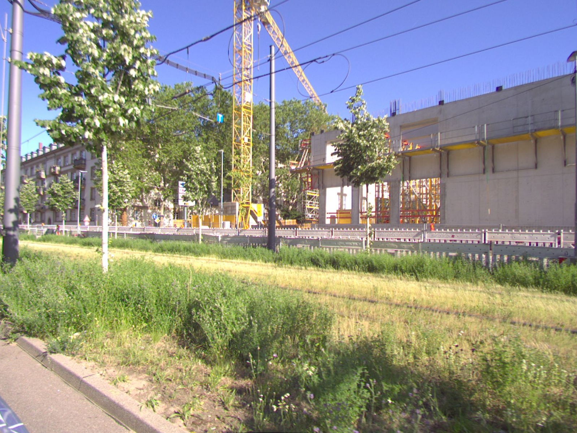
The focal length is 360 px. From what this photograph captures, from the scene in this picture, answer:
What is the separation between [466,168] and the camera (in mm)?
27515

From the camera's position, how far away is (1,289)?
7743 mm

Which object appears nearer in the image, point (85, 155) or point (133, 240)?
point (133, 240)

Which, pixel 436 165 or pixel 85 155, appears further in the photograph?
pixel 85 155

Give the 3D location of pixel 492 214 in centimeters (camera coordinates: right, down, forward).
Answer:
(1444, -13, 2622)

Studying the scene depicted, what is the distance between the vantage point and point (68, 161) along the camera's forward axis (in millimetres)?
60579

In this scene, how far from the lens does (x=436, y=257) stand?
41.9ft

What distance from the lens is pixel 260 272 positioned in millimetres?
11900

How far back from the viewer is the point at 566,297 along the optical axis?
780 centimetres

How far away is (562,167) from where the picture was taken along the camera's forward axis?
23.6 meters

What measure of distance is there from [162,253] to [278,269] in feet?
26.4

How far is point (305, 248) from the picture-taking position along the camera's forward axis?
16132 millimetres

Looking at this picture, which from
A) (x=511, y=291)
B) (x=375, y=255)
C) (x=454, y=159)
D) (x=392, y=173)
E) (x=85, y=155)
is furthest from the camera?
(x=85, y=155)

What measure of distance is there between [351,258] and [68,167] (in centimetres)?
6313

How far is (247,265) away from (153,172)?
50.7m

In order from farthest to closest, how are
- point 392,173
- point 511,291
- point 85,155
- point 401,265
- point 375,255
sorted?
point 85,155 → point 392,173 → point 375,255 → point 401,265 → point 511,291

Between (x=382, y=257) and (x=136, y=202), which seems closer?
(x=382, y=257)

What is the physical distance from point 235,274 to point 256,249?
16.6ft

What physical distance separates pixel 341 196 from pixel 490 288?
107ft

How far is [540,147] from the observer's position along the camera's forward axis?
2436 centimetres

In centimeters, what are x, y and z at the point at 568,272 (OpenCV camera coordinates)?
(659, 128, 880)

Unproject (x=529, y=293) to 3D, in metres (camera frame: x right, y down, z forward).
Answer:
(5.44, 1.70, 8.43)

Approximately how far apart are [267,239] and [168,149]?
36.1 m
